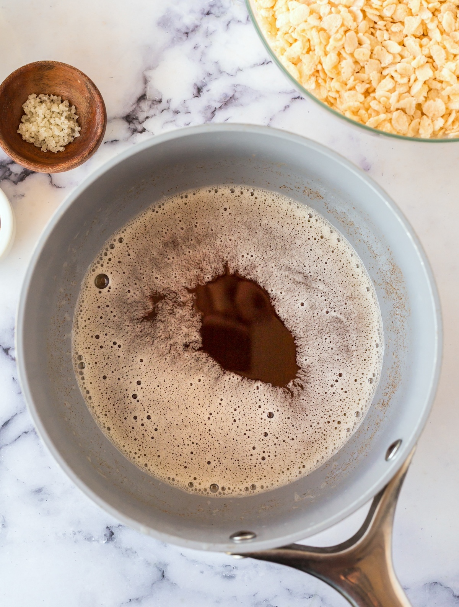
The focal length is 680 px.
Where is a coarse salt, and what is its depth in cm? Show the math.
Position in the image: (48, 122)
Edge pixels: (22, 105), (73, 138)
Size in pixels = sqrt((73 - 22)^2 + (138 - 105)^2) = 61 px
True size: about 3.3 cm
Depth = focal length * true size / size in pixels = 680 * 3.3 / 61 = 36.8 cm
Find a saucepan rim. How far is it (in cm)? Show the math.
Position in the image: (119, 160)
Edge pixels: (18, 360), (434, 291)
Size in pixels = sqrt((434 - 18)^2 + (360 - 291)^2) = 422 px
True size: about 19.7 cm
Depth = focal length * true size / size in pixels = 680 * 19.7 / 422 = 31.7 cm
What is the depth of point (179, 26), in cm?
38.4
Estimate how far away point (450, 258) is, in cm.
38.9
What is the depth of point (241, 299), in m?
0.389
